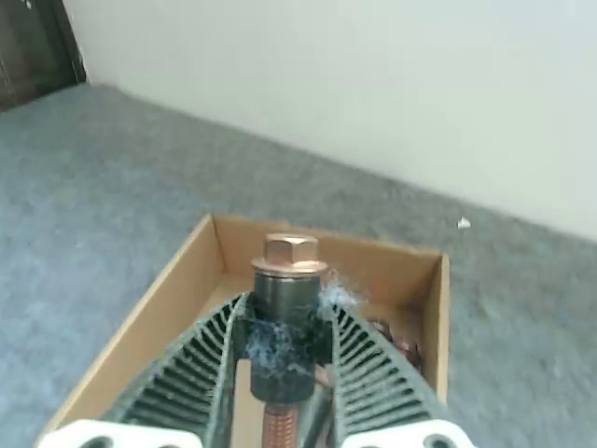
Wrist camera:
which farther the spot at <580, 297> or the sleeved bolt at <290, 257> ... The spot at <580, 297>
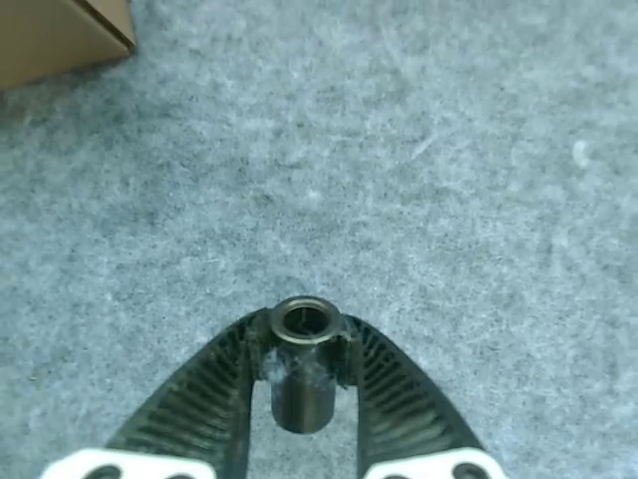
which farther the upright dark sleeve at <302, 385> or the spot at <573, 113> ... The spot at <573, 113>
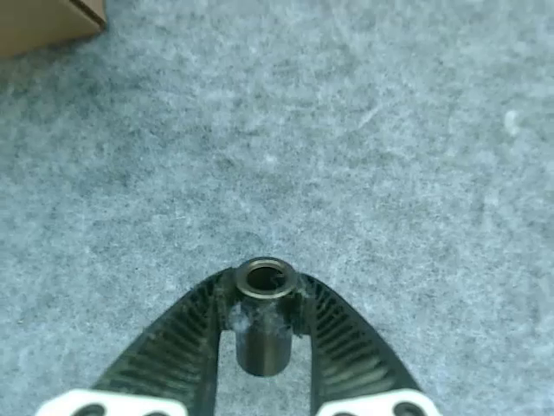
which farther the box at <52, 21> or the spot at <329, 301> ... The box at <52, 21>
